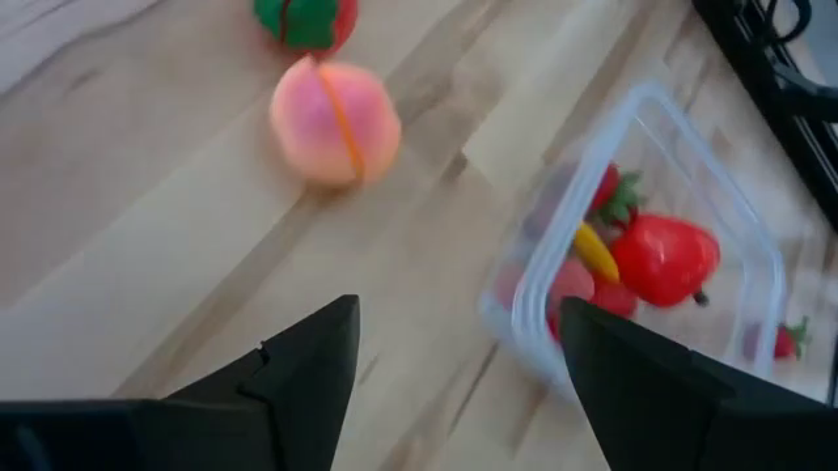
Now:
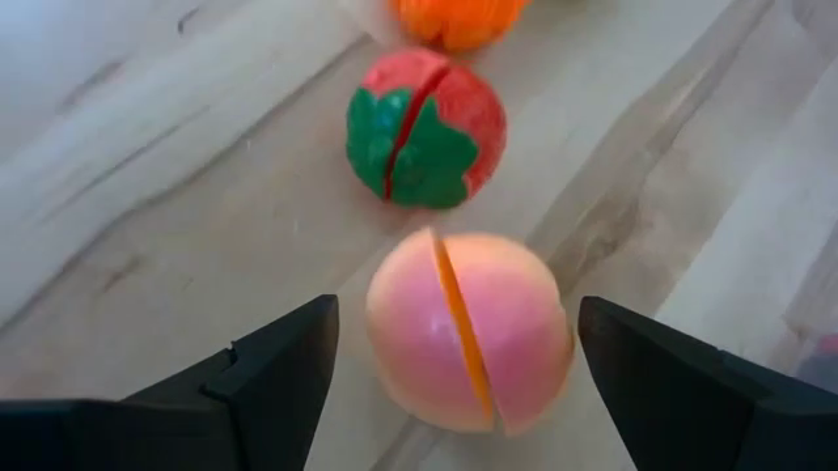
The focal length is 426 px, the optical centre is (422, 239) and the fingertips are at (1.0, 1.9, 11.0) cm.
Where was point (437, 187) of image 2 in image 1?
[315, 32]
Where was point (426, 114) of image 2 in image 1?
out of view
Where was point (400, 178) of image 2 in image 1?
[290, 21]
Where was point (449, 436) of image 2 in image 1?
[328, 206]
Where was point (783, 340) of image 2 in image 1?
[539, 168]
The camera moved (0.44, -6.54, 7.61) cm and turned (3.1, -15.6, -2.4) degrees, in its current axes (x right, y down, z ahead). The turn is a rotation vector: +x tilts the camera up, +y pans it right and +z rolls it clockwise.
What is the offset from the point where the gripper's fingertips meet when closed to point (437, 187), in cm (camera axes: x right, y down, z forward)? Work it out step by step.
Match in image 1: (315, 32)
Lens distortion: small
Without the rotation = (315, 32) rotated by (-3.1, 15.6, 2.4) degrees = (442, 63)
Shift in y = 63 - 187 = -124 px
Pixels from centre = 63 - 239 = -176 px
Depth = (focal length * move down - pixels from centre * move ahead) / shift = (426 * (-6.54) - (-176) * 7.61) / (-124) = (-2786.04 - (-1339.36)) / (-124) = -1446.68 / (-124) = 11.7 cm
Right of the camera = (x - centre x) * depth / focal length = (437 - 422) * 11.7 / 426 = 0.4 cm
Down from the camera = (y - centre y) * depth / focal length = (187 - 239) * 11.7 / 426 = -1.4 cm
Offset = (right, down, depth) - fingertips = (0.4, -1.4, 11.7) - (1.0, 1.9, 11.0) = (-0.6, -3.3, 0.7) cm
If I closed now, would that point be between the fingertips? no
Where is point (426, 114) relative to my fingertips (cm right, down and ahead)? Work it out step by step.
Match in image 1: out of view, so can't triangulate
Depth ≈ 10.3 cm
Right of the camera = (x - centre x) * depth / focal length = (426 - 422) * 10.3 / 426 = 0.1 cm
Down from the camera = (y - centre y) * depth / focal length = (114 - 239) * 10.3 / 426 = -3.0 cm
Offset = (right, down, depth) - fingertips = (0.1, -3.0, 10.3) - (1.0, 1.9, 11.0) = (-0.9, -4.9, -0.7) cm
If I closed now, would that point be between the fingertips? no
